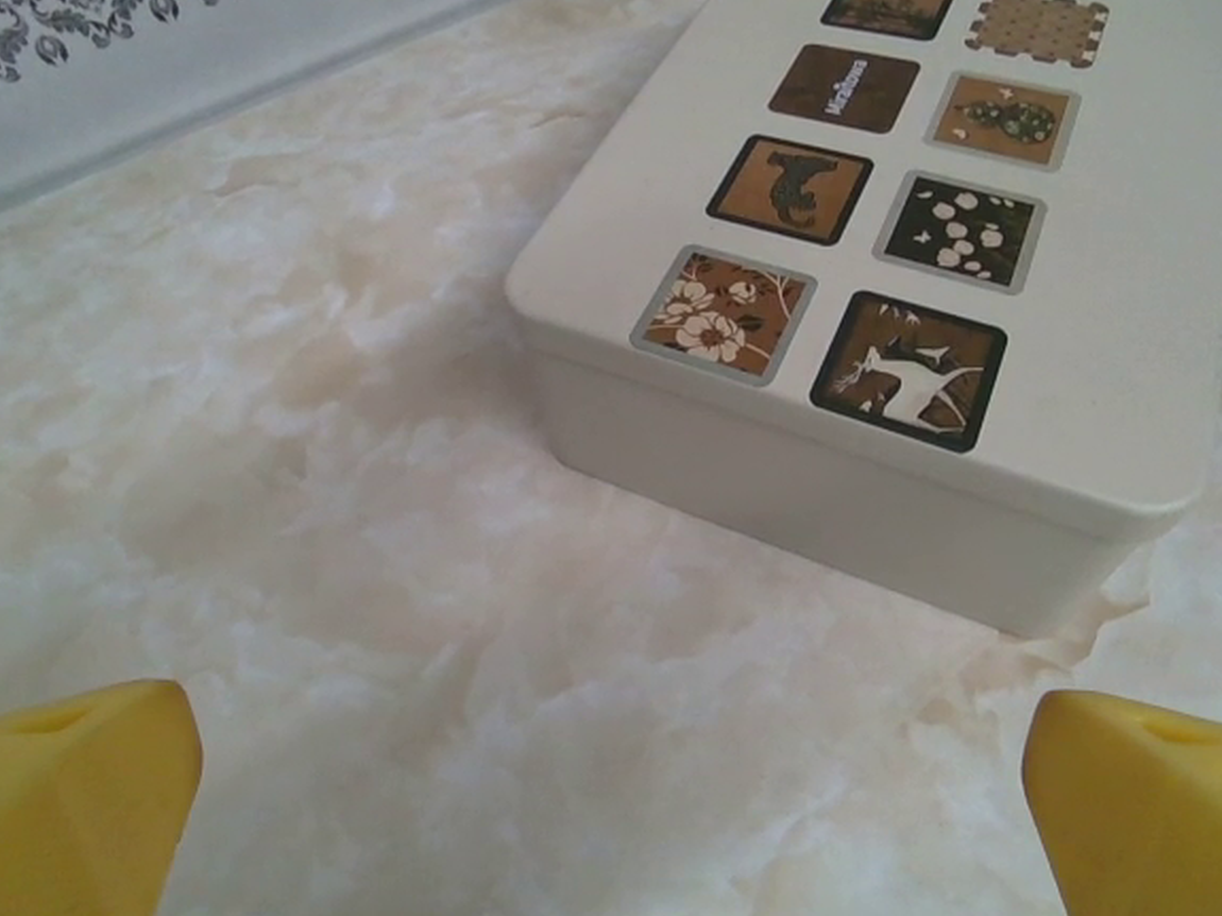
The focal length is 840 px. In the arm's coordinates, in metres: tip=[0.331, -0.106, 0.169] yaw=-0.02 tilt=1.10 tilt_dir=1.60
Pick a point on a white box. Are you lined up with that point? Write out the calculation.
White box: at (1038, 222)
Spot straight below the gripper: (662, 913)
Error right in the picture: about 0.111 m
Error up in the picture: about 0.151 m
Picture right, in the arm's axes = (cos(yaw), sin(yaw)) = (cos(-0.02), sin(-0.02)) = (1.000, -0.020)
Picture up, in the arm's axes = (-sin(yaw), cos(yaw)) = (0.020, 1.000)
Move = error right * picture right + error up * picture up = 0.111 * (1.000, -0.020) + 0.151 * (0.020, 1.000) = (0.114, 0.149) m
New position = tip + move = (0.331, -0.106) + (0.114, 0.149) = (0.445, 0.043) m
Length of the move = sqrt(0.114^2 + 0.149^2) = 0.188 m
Lined up (within 0.02 m)? 0.188 >= 0.02, so no
